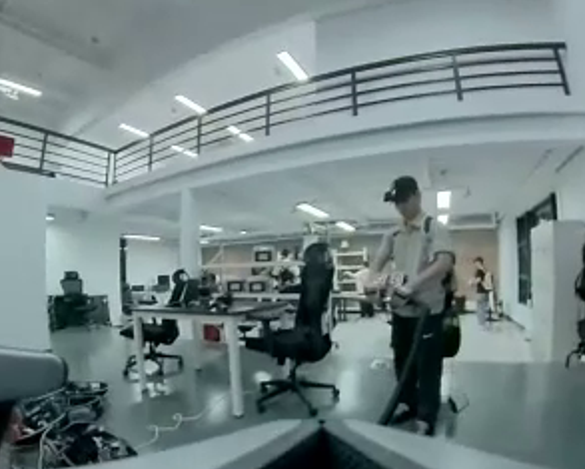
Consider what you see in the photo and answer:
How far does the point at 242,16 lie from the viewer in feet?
14.561

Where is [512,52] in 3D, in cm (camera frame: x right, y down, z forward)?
(264.1, -235.4, 292.5)

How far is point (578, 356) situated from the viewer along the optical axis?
2.166 meters

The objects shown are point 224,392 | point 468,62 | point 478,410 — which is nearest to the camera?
point 478,410

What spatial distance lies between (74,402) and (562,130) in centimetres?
518.4

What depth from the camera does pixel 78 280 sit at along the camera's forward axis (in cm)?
561.9

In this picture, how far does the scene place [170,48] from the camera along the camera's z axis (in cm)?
517.5

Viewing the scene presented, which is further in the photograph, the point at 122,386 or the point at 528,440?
the point at 122,386

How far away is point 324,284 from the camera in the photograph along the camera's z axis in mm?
2151

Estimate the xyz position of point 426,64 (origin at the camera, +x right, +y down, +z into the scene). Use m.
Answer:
(1.667, -2.234, 3.442)

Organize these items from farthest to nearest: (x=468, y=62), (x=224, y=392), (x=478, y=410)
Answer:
1. (x=468, y=62)
2. (x=224, y=392)
3. (x=478, y=410)

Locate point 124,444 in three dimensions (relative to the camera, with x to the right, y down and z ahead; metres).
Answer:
(-0.922, 1.080, 1.274)

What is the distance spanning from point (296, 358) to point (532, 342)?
355.9 centimetres

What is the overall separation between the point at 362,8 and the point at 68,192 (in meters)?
5.969

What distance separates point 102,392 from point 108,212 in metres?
4.683

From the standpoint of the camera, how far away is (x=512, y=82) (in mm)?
2919

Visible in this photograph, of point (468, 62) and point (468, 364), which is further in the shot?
point (468, 62)

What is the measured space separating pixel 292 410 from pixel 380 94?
3731 millimetres

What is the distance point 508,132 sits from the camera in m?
2.730

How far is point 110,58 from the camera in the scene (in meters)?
5.548

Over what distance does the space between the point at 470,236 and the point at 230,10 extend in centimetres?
639.0

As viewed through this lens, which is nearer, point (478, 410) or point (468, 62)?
point (478, 410)

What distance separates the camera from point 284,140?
390.8 cm
